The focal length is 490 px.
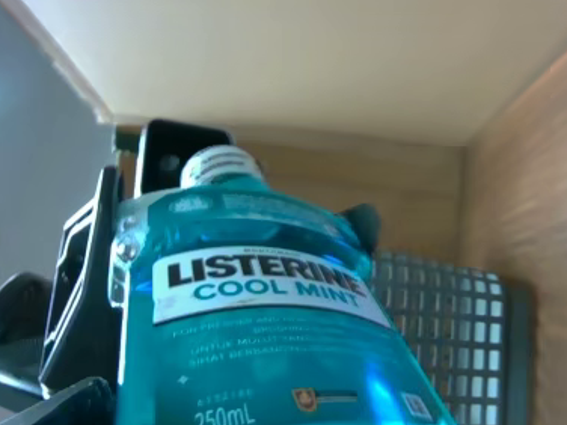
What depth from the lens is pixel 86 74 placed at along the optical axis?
992 mm

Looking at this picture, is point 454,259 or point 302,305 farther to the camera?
point 454,259

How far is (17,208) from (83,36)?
1.769m

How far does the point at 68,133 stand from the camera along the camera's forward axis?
237.0 cm

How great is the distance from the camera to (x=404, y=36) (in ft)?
2.243

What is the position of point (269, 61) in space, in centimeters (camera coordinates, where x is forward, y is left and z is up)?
(81.9, 2.0, 24.9)

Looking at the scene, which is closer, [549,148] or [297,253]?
[297,253]

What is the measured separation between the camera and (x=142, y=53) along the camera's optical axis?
0.867m

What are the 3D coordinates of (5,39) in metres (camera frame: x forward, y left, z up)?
(2.429, 1.249, 0.785)

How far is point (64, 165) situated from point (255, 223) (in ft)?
8.038

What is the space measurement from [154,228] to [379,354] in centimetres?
6.1

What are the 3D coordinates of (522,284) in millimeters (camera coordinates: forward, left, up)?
(678, -353, -106)

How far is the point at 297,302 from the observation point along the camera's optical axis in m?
0.099

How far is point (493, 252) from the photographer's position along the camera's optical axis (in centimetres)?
81.3

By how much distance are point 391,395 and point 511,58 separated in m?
0.728

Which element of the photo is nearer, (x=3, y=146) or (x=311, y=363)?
(x=311, y=363)

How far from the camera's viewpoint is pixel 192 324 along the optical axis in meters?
0.094

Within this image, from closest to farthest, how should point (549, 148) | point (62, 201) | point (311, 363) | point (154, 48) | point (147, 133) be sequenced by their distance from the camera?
point (311, 363) → point (147, 133) → point (549, 148) → point (154, 48) → point (62, 201)

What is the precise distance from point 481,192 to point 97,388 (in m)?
0.922

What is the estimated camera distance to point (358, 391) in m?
0.083

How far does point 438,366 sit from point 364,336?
1.961 ft

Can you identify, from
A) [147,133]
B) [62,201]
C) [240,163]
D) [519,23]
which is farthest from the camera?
[62,201]

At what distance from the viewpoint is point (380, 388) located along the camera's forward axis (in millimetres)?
84
